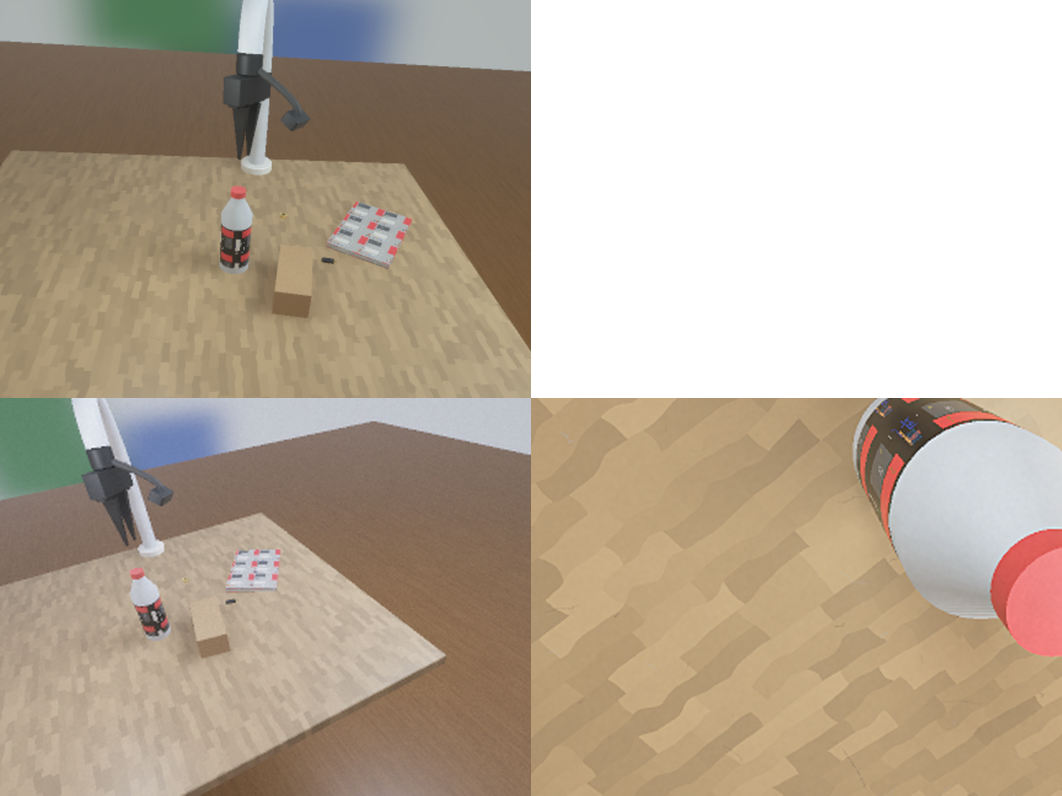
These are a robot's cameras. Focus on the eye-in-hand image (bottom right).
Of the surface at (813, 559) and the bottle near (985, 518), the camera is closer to the bottle near (985, 518).
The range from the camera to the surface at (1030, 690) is 38.4 cm.
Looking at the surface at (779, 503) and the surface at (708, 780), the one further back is the surface at (708, 780).
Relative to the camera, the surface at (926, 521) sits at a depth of 19.0 cm.
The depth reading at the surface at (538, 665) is 36.5 cm.
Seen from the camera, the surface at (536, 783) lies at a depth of 39.7 cm.
